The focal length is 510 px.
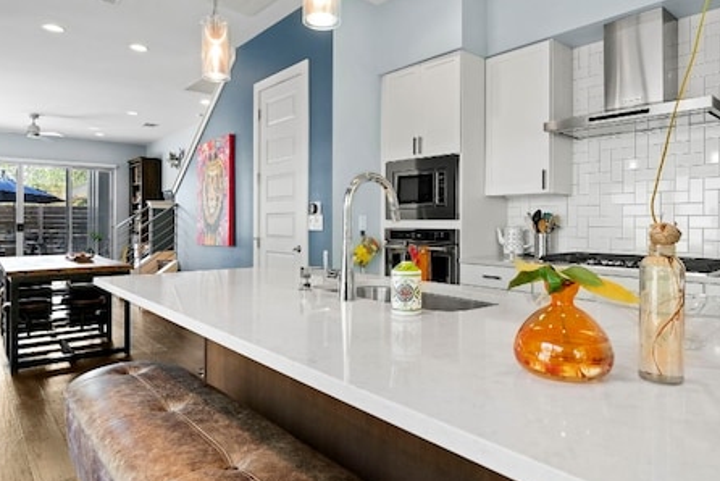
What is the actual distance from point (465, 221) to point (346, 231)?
80.0 inches

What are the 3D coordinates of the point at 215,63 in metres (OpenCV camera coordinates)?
(-0.65, -0.80, 2.32)

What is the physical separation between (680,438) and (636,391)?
0.53 ft

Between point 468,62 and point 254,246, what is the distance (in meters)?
2.51

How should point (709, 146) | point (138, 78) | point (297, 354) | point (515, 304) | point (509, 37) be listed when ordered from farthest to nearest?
point (138, 78) > point (509, 37) > point (709, 146) > point (515, 304) > point (297, 354)

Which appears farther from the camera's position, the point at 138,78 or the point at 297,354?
the point at 138,78

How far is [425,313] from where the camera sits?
4.59 ft

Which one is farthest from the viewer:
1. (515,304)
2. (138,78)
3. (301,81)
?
(138,78)

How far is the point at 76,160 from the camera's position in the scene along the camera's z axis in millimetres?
10475

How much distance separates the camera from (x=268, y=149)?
15.3 ft

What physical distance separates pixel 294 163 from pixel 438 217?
1379mm

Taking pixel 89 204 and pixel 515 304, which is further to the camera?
pixel 89 204

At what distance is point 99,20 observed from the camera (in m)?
4.43

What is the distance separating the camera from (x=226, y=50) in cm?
233

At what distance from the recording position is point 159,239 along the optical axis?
7.02 metres

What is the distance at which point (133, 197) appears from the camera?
10.9 meters

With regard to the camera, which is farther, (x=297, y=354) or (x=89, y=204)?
(x=89, y=204)

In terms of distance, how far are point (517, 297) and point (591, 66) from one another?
2395 mm

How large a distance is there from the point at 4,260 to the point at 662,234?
5.52 meters

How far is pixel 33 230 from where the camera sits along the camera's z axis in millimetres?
10202

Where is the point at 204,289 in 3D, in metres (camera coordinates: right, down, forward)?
(-0.56, 0.18, 1.87)

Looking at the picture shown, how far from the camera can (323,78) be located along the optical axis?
3.96 metres

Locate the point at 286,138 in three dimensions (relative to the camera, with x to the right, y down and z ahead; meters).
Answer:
(-0.63, -0.89, 4.42)
